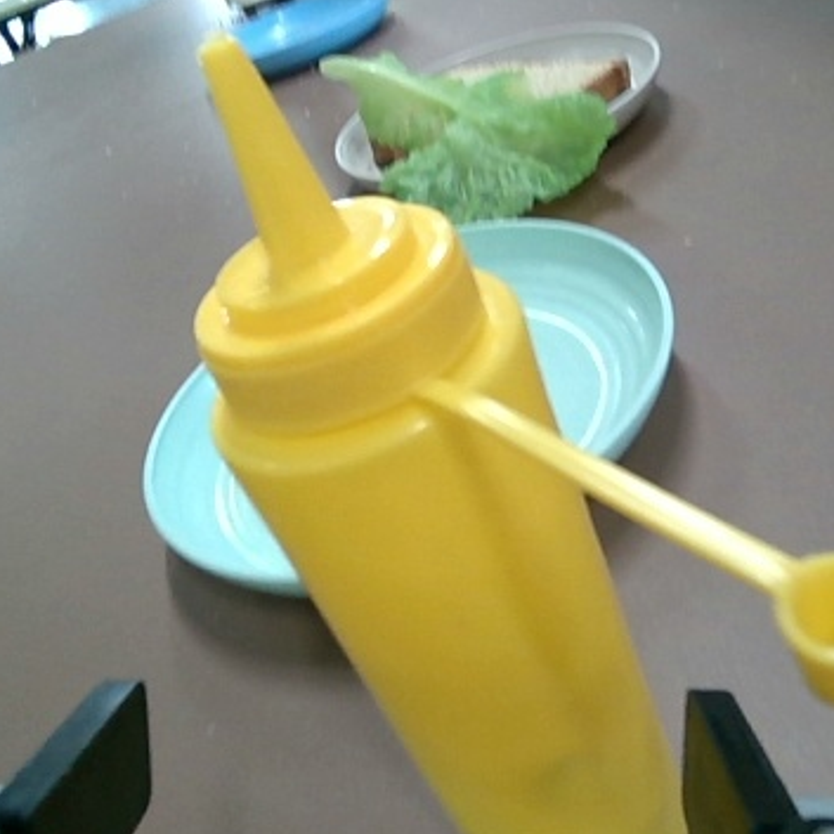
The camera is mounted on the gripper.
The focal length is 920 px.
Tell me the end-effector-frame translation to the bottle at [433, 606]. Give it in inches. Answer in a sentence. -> Seen from the gripper's frame, the fingertips reach the bottle at [433, 606] by moving 0.1 inches right, 1.3 inches up and 1.4 inches back.
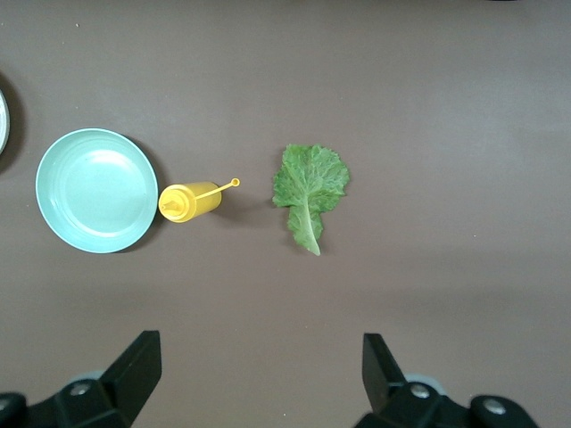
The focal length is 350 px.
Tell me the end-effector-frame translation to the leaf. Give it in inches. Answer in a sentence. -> Seen from the gripper's frame, the fingertips reach the leaf by moving 1.9 inches right, 2.5 inches up and 15.0 inches forward.
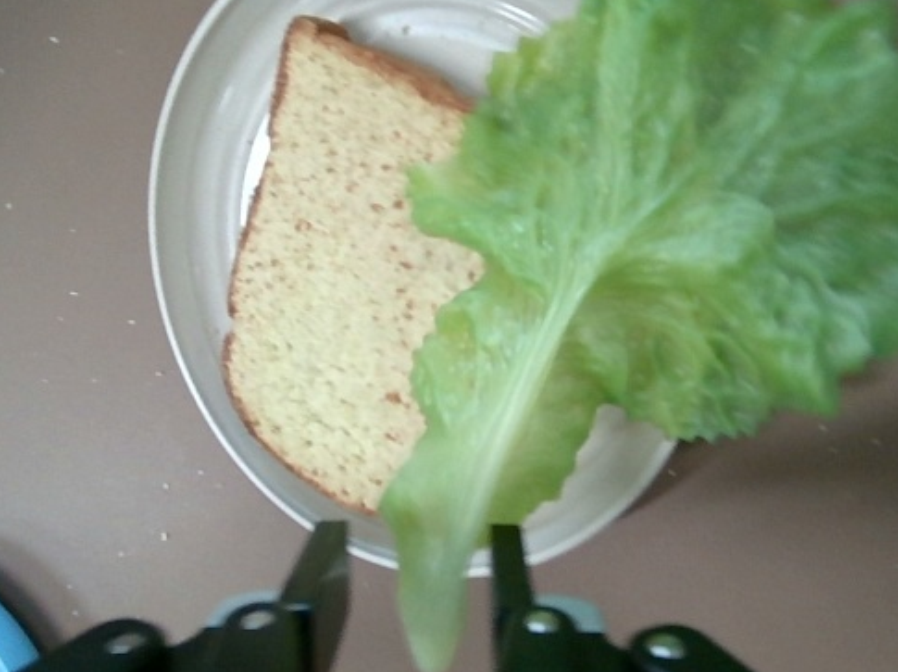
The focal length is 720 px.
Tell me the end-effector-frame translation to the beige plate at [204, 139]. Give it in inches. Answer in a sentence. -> Seen from the gripper's frame, the fingertips reach the beige plate at [204, 139] by moving 3.2 inches left, 4.2 inches up and 4.1 inches forward.
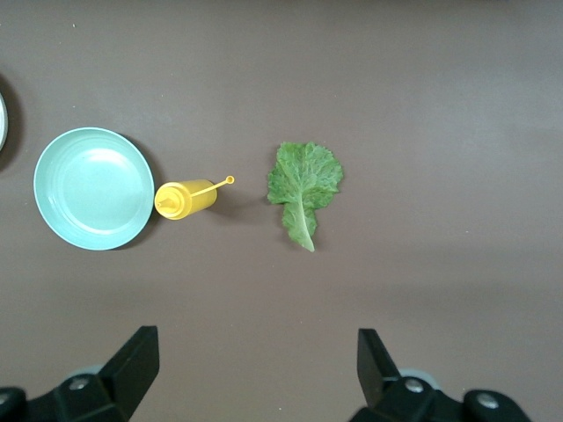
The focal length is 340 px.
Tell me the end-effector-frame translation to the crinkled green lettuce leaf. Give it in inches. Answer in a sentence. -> Seen from the gripper's frame, the fingertips reach the crinkled green lettuce leaf by moving 1.8 inches right, 2.5 inches up and 15.0 inches forward.
